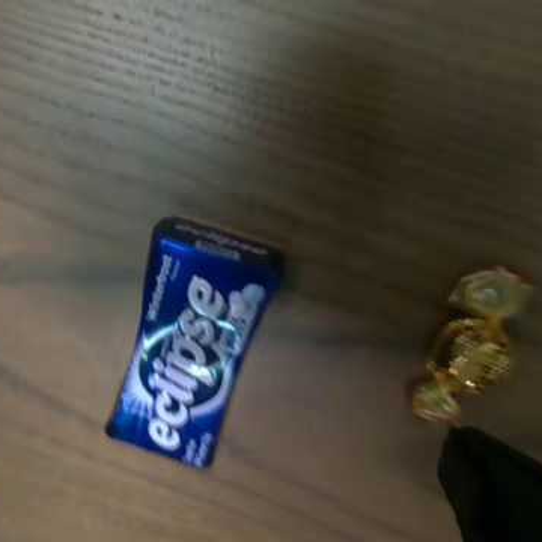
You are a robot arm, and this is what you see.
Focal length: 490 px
Operator: Which side edge, left or right, would the gold-wrapped candy at (x=467, y=347) leave the frame through if it took the shortest horizontal path out?
A: left
B: right
Robot: B: right
Operator: Someone faces the lens and wants the gold-wrapped candy at (x=467, y=347). Starting from the blue candy pack at (x=194, y=359), which way should they reach, their left or right?
A: right
B: left
Robot: B: left
